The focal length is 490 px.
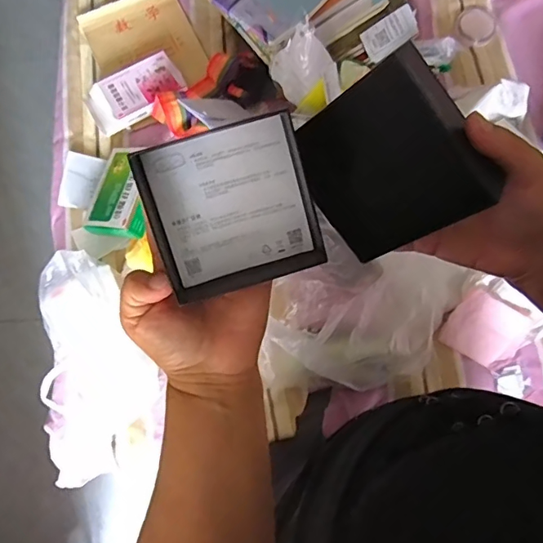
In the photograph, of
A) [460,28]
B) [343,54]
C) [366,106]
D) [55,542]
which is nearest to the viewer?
[366,106]

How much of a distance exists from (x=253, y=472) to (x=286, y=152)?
204mm

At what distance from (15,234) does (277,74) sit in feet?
3.35

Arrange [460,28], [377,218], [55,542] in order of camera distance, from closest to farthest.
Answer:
1. [377,218]
2. [460,28]
3. [55,542]

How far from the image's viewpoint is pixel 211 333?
1.048ft

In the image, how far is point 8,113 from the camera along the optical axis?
1446 millimetres

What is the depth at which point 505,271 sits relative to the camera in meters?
0.34

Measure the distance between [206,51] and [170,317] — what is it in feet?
2.42

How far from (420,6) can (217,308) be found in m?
0.84

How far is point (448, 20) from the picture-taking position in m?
0.88

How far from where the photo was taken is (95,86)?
841 millimetres

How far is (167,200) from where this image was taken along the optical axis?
1.007ft

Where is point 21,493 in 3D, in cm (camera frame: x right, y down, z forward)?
(-62.9, 55.6, 125.4)

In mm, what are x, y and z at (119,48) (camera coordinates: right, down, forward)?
(-288, -423, 898)

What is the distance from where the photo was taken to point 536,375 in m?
0.77

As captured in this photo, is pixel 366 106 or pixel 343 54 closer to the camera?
pixel 366 106

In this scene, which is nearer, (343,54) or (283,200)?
(283,200)

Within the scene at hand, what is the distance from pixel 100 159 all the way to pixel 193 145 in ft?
1.99

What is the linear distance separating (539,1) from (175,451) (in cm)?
99.6

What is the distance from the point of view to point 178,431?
320mm

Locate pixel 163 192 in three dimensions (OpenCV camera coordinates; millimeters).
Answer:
(-68, -50, 305)

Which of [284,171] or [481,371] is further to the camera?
[481,371]

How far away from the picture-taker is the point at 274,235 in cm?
32.2
